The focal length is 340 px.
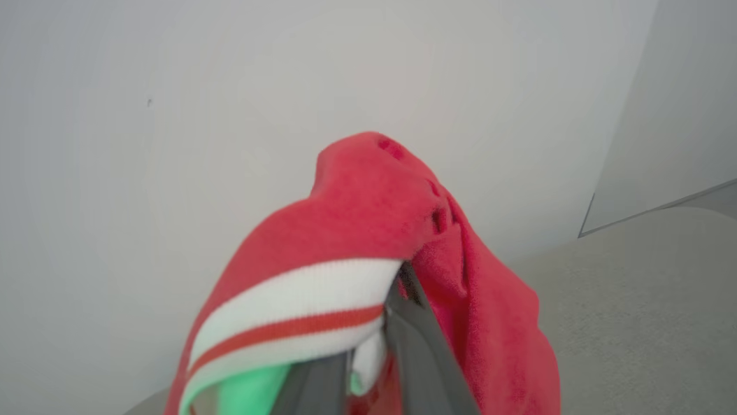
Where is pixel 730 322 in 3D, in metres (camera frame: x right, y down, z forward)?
(0.450, 0.144, 0.397)

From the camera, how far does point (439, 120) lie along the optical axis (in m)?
0.496

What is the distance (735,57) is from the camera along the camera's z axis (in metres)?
0.697

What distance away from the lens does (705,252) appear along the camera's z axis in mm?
483

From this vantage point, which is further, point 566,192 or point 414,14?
point 566,192

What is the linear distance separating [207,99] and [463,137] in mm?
361

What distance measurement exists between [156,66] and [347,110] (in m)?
0.213

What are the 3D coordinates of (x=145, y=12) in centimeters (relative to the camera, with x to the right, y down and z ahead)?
(-21.4, -18.7, 31.8)

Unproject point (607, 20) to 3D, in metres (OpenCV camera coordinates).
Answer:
(0.372, -0.290, 0.499)

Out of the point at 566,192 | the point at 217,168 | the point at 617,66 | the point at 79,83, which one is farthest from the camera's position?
the point at 566,192

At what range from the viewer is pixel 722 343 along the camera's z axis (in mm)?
380

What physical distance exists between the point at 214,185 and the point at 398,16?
0.307m

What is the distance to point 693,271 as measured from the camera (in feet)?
1.514

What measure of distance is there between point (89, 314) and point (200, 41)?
0.391m

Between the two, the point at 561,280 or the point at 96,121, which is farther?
the point at 561,280

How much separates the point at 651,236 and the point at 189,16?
698mm

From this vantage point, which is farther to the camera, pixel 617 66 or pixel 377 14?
pixel 617 66

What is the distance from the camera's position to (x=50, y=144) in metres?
0.348

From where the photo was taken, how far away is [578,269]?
49.2 centimetres

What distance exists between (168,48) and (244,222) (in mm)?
231

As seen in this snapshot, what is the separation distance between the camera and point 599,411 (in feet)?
1.143

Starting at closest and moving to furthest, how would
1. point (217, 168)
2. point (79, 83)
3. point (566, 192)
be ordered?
point (79, 83) → point (217, 168) → point (566, 192)

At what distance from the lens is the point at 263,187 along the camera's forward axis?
0.460m
